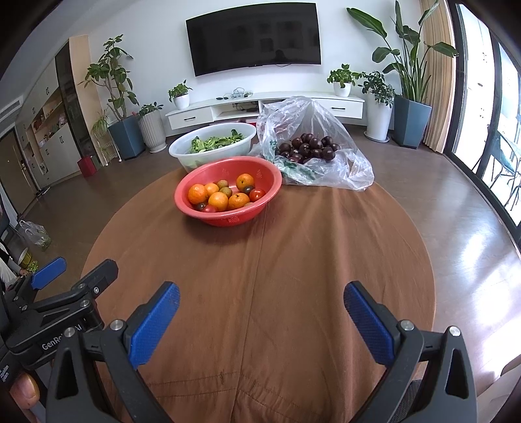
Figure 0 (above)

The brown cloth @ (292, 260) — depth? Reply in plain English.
It's roughly 282 mm from the lens.

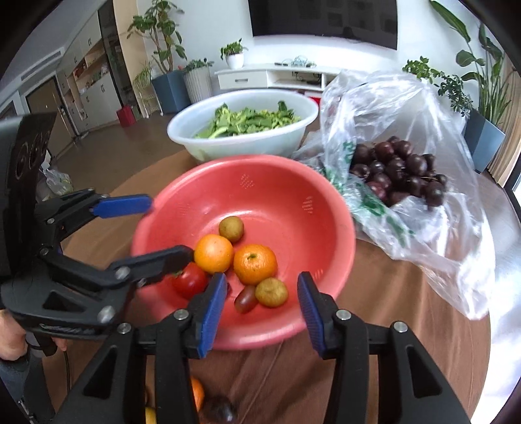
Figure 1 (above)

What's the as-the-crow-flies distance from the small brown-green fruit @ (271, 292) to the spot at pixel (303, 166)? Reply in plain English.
Approximately 130 mm.

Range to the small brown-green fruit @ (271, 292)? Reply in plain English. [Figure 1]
I'd say 155 mm.

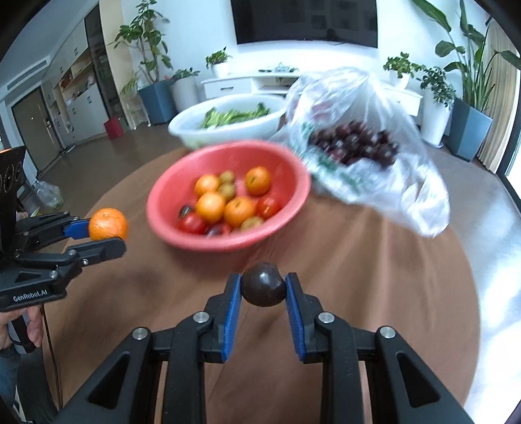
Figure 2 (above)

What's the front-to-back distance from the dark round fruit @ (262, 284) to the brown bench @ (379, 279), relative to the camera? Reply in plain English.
It's 73 mm deeper.

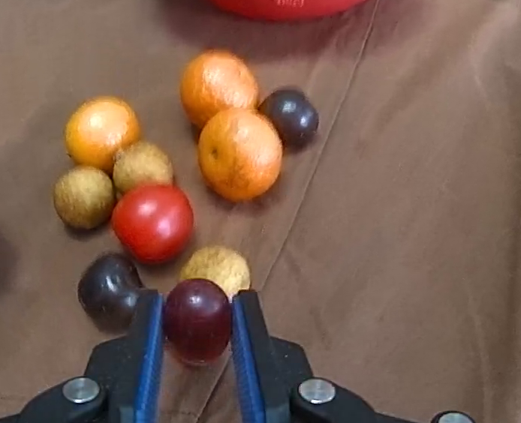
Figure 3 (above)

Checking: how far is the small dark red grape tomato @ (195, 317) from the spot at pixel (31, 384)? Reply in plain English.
The distance is about 102 mm.

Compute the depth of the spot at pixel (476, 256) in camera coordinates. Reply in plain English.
I'd estimate 179 mm.

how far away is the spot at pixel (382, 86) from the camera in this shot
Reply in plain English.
The spot at pixel (382, 86) sits about 238 mm away.

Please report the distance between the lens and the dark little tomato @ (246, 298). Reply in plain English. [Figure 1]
About 162 mm.

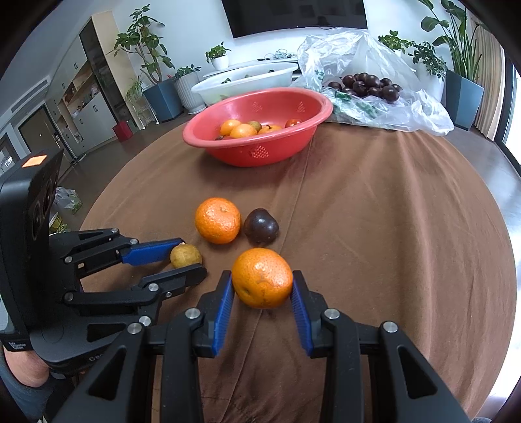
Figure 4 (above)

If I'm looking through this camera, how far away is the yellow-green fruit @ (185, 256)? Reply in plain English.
148 mm.

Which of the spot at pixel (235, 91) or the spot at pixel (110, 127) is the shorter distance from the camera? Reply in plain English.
The spot at pixel (235, 91) sits closer.

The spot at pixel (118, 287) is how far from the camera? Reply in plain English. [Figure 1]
75 mm from the camera.

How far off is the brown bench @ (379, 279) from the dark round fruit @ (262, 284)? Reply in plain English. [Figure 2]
Looks like 145 mm.

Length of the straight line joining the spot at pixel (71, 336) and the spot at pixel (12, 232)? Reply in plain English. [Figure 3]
They're about 68 mm apart.

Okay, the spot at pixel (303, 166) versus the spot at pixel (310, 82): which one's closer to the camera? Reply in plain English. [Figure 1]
It's the spot at pixel (303, 166).

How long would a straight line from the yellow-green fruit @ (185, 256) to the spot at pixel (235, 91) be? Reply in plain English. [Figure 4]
That's roughly 294 mm.

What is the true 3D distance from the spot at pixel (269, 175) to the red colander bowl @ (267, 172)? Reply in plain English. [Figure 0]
Around 10 mm, point to point.

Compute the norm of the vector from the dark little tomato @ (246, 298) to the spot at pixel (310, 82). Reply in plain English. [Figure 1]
I get 2008 mm.

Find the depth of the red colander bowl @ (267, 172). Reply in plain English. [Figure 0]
That's 375 mm.

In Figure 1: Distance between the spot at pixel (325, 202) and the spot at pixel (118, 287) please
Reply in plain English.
That's roughly 170 mm.

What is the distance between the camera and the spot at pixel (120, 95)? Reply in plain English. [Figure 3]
Somewhere near 252 mm.

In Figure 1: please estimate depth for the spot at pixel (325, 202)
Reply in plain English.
I'd say 175 mm.

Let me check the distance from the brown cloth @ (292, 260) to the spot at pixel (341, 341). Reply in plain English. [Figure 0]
approx 134 mm

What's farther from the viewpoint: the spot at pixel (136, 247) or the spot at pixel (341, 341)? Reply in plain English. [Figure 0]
Farther: the spot at pixel (136, 247)

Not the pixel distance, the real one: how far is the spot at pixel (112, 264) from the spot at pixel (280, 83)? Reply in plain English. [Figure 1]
It's about 1998 mm.

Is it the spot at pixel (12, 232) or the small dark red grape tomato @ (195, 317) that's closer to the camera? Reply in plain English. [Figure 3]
The small dark red grape tomato @ (195, 317) sits closer.

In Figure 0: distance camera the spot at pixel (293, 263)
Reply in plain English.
The camera is 278 mm from the spot at pixel (293, 263).

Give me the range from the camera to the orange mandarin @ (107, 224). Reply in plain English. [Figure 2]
The depth is 136 mm.

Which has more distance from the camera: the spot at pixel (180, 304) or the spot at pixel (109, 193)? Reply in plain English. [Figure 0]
The spot at pixel (109, 193), I'd say.

